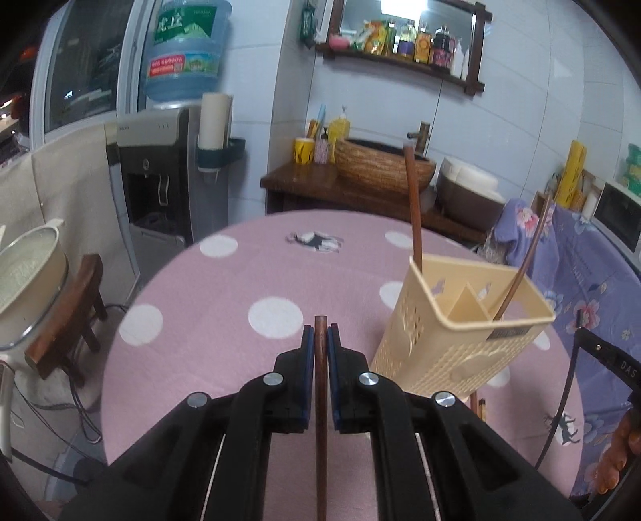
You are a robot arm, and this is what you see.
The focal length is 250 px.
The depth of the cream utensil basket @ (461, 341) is 13.2 cm.
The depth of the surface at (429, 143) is 96.2 cm.
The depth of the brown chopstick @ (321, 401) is 11.4 cm.
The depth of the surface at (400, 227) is 58.6 cm.
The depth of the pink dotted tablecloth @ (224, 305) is 31.0 cm.
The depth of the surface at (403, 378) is 16.8 cm.
